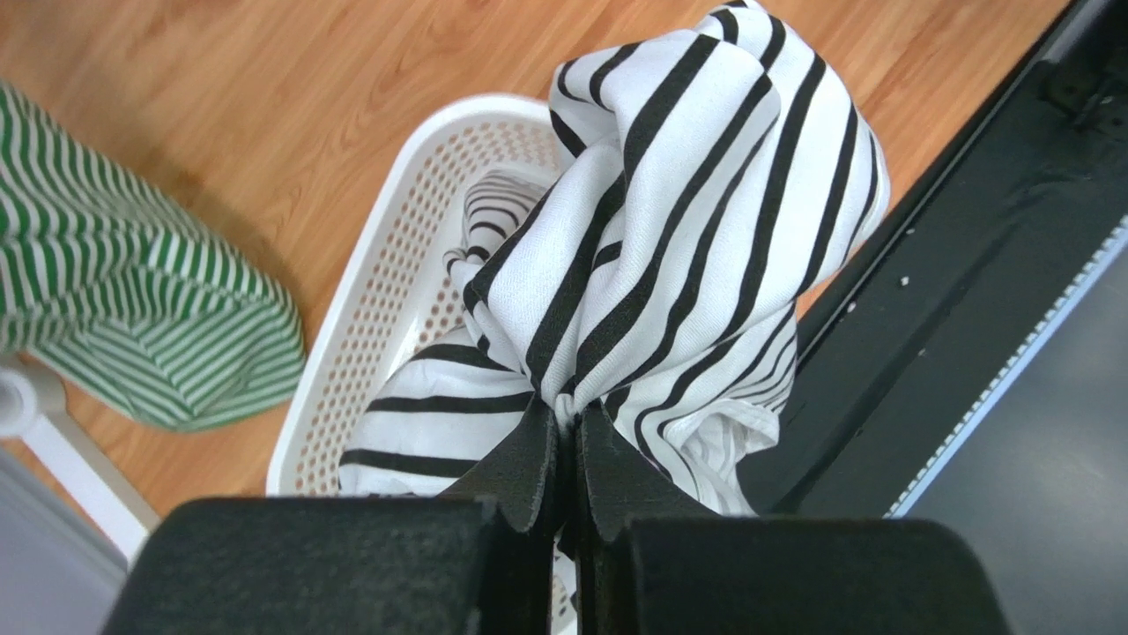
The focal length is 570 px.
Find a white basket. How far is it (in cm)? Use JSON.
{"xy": [397, 307], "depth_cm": 44.5}
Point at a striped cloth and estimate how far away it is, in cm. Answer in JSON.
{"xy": [138, 305], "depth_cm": 38.4}
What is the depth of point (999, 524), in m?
0.428
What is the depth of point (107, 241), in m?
0.340
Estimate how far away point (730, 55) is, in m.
0.125
